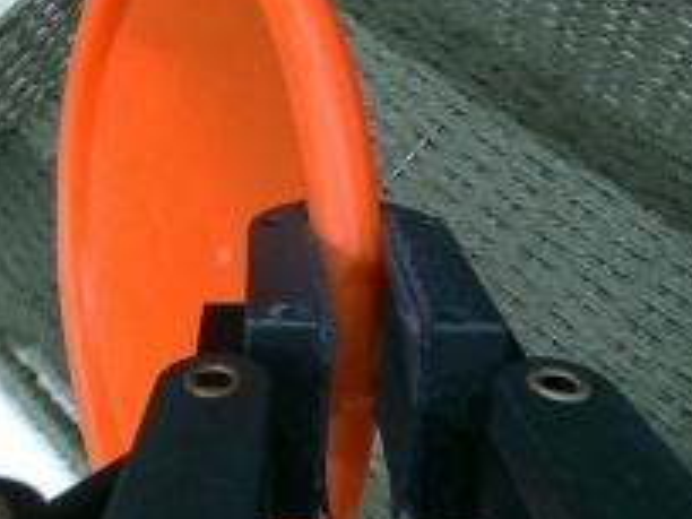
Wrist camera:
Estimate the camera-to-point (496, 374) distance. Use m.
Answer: Roughly 0.073 metres.
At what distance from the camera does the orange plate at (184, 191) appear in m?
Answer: Roughly 0.200 metres.
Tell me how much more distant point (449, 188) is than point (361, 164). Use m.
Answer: Roughly 0.266 metres.
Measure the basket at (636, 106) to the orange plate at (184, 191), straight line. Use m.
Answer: Roughly 0.226 metres.
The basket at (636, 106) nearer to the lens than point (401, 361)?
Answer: No.
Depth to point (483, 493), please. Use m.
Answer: Roughly 0.076 metres.
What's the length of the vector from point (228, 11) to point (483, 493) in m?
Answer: Roughly 0.126 metres.
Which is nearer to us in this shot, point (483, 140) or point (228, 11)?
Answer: Point (228, 11).
